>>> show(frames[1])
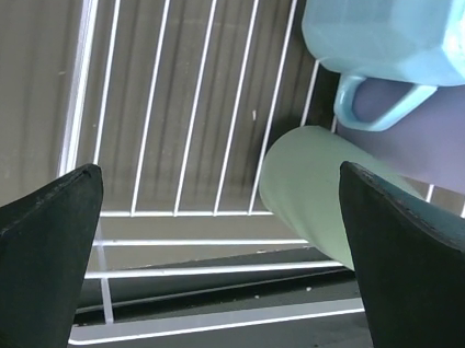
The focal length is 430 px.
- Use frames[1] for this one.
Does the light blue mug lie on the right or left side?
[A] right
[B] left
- [A] right
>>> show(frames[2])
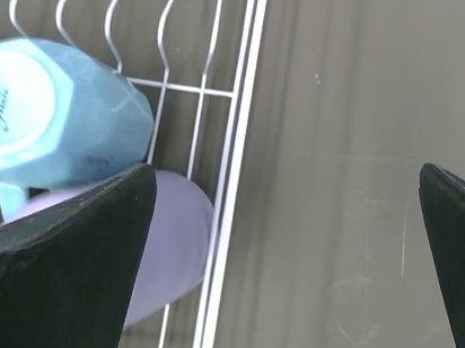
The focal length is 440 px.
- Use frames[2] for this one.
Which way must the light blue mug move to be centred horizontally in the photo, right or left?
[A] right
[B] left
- [A] right
